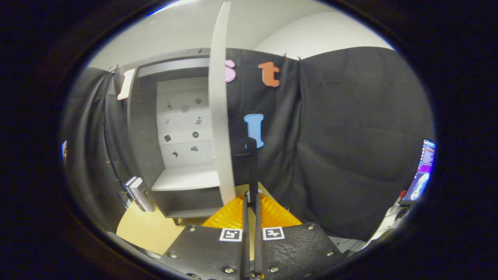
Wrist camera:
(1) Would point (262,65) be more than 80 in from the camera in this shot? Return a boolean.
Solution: False
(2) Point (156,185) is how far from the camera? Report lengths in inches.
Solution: Approx. 16.5 in.
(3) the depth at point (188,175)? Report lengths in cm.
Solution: Approx. 54.7 cm.
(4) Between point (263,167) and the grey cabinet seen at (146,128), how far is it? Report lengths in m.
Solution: Approx. 0.939 m.
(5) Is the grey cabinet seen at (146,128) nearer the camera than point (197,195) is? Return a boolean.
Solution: True
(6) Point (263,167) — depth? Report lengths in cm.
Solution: Approx. 109.7 cm.
